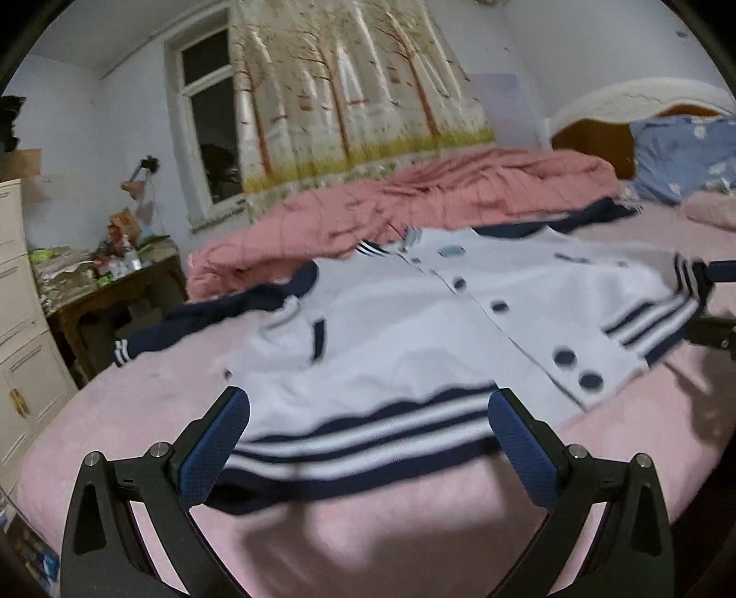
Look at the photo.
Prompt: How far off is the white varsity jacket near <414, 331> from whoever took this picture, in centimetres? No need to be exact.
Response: I'd say 26 centimetres.

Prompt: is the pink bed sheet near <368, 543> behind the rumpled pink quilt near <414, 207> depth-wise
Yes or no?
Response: no

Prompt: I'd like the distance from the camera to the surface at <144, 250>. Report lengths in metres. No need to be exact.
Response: Somewhere near 1.18 metres.

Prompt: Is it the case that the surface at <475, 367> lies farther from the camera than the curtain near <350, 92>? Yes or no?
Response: no

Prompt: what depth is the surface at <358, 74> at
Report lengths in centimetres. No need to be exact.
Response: It's about 107 centimetres away.

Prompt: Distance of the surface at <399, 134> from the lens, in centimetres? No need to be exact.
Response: 117 centimetres.

